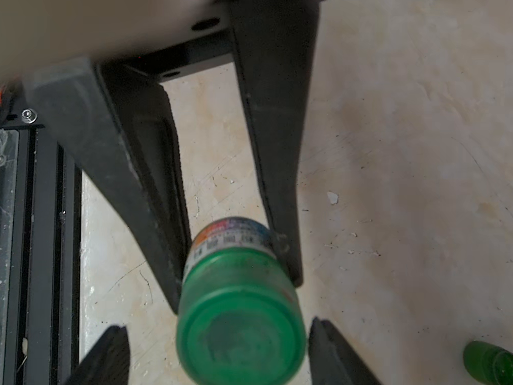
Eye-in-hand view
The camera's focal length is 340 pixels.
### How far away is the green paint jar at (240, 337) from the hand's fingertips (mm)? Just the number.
11

